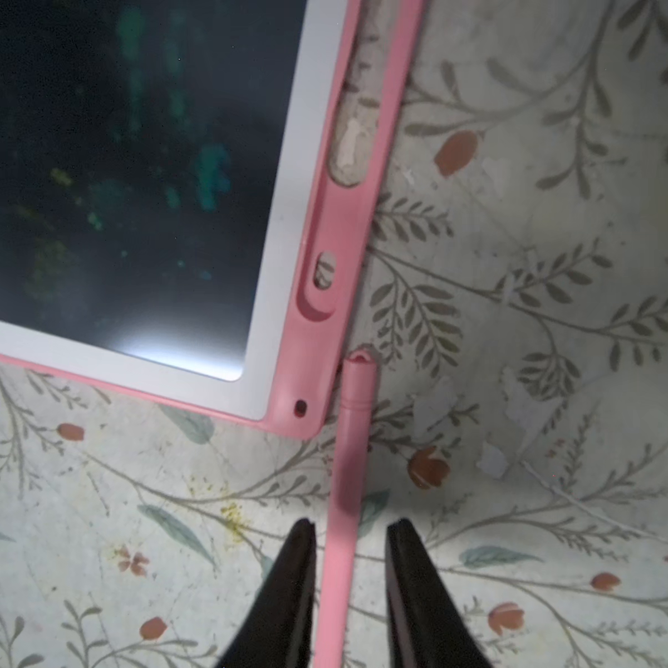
Find: distance between gripper tips and the tablet at (342, 224).
Answer: 7.5 cm
Where is the floral table cover at (648, 492) left-right relative to the gripper fingers, and how far?
Answer: 8.3 cm to the right
Is moving up or moving down in the wrist cam view what aims the gripper at the stylus at (350, 439)?
Answer: Up
What's the remaining forward stroke to the floral table cover at (648, 492)?
Answer: 1.5 cm
What is the projected distance from the fingertips to the stylus at (350, 439) along the approach direction?
Answer: 1.6 cm
